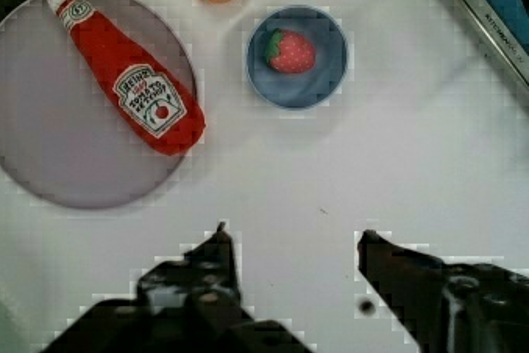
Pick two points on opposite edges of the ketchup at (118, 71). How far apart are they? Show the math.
Real size ≈ 6.0 cm
Edges: (102, 88), (143, 47)
Size in pixels = √((143 − 102)² + (88 − 47)²) = 58 px
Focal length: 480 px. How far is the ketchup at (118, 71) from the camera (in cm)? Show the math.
Distance from the camera = focal length × real size / size in pixels = 480 × 6.0 / 58 = 49.7 cm
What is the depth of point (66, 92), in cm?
53.5
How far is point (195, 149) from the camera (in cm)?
55.6
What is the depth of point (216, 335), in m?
0.09
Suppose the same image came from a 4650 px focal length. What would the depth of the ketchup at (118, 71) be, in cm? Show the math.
Distance from the camera = focal length × real size / size in pixels = 4650 × 6.0 / 58 = 481.0 cm
